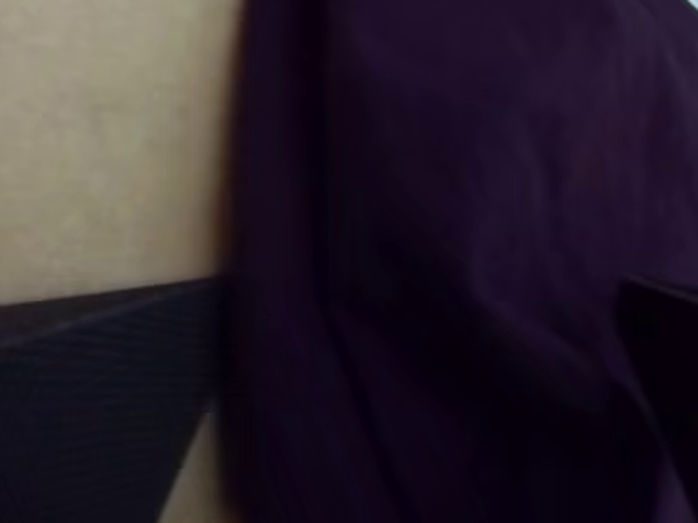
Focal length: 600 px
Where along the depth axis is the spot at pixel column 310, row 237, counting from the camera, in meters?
Roughly 0.106 m from the viewpoint.

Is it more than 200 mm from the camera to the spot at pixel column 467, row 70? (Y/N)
N.

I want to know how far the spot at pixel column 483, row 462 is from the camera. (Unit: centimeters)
Close to 10.7 cm.

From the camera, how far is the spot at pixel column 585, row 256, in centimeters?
I'd estimate 11.0 cm.

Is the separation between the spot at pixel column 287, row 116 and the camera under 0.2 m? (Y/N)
Y.

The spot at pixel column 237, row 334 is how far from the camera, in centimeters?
10.3 cm or so.

